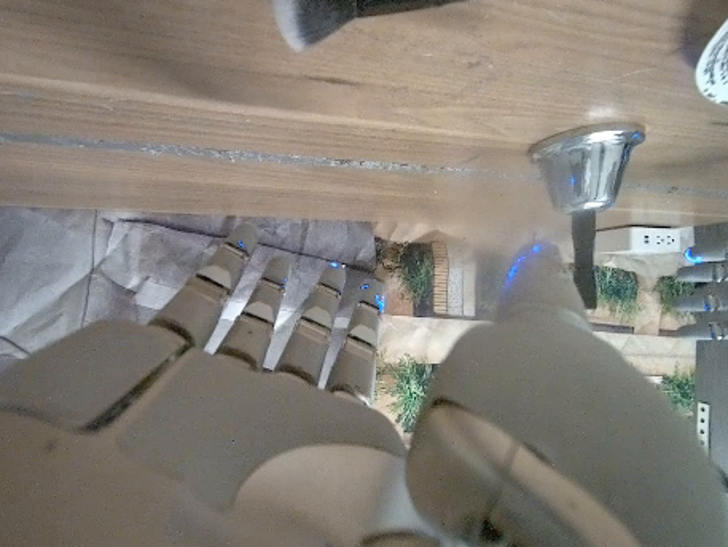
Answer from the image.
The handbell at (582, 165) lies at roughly 29.7 cm from the camera.
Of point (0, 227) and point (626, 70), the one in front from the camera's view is point (626, 70).
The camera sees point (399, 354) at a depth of 64.0 cm.
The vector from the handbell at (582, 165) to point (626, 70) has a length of 8.8 cm.
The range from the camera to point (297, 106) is 22.5 cm.
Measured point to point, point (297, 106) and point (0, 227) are 50.2 cm apart.
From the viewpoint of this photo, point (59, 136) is 23.8 cm away.
